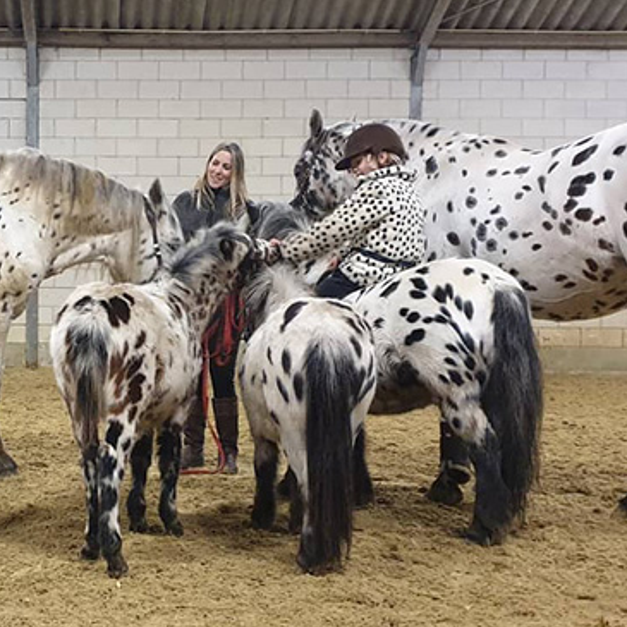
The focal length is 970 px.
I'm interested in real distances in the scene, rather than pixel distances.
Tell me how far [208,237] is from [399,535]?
1.65m

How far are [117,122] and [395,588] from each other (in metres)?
8.39

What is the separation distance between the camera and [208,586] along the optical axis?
366 centimetres

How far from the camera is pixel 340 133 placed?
6240 millimetres

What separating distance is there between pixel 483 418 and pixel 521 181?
1.63 m

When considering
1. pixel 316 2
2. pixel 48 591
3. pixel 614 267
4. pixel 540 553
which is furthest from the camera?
pixel 316 2

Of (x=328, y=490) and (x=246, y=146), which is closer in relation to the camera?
(x=328, y=490)

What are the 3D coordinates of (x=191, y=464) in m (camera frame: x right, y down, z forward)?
(-0.76, 0.94, 5.97)

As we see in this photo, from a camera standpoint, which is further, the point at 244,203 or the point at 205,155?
the point at 205,155

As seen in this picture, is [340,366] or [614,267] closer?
[340,366]

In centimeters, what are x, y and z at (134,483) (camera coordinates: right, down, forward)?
(-83, 79, 440)

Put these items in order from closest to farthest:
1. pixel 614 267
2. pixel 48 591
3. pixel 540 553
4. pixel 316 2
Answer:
pixel 48 591 < pixel 540 553 < pixel 614 267 < pixel 316 2

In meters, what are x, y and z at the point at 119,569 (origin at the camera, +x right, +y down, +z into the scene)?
(-0.76, 1.00, 3.70)

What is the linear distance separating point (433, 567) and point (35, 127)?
8.38m

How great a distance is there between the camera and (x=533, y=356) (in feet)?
14.3

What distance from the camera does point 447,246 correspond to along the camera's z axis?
5645mm

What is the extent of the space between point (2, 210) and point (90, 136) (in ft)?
18.1

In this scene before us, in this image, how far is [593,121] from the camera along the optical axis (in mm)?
11555

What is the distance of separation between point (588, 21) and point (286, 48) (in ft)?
11.2

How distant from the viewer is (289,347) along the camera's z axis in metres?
3.87

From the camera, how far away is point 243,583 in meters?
3.71

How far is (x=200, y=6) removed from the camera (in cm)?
1065

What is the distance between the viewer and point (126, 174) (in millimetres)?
11046
